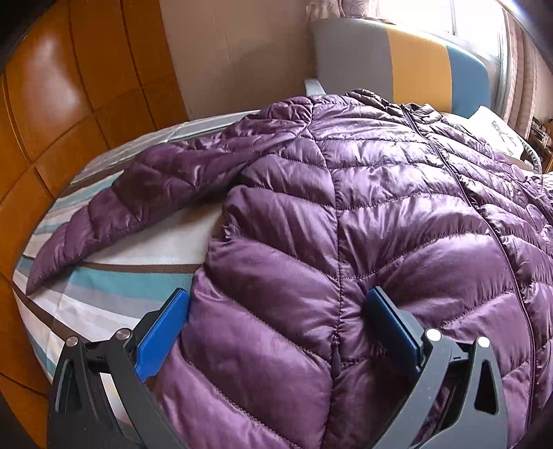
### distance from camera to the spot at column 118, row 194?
0.234 m

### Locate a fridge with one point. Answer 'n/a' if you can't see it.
n/a

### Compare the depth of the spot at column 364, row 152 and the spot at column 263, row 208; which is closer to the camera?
the spot at column 263, row 208

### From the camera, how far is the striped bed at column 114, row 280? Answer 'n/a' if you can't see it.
0.165 m

